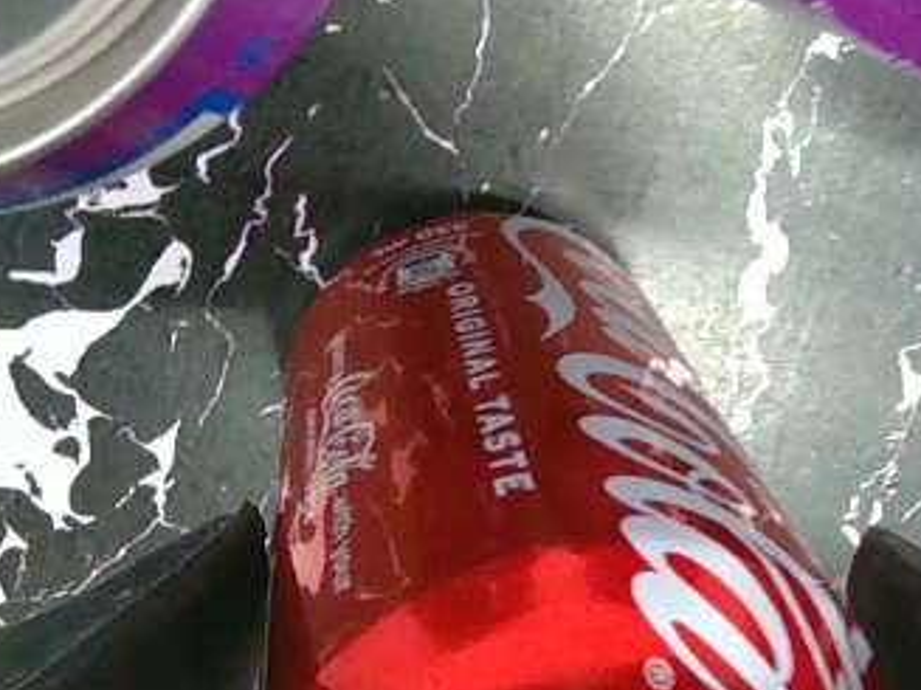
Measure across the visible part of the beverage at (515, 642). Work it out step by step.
Actual span ≈ 5.9 cm
Endpoints: (266, 642), (866, 642)
Span in the image = 866 - 266 = 600 px
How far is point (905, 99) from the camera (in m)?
0.187
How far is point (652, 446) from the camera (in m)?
0.113
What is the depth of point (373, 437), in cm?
12.2
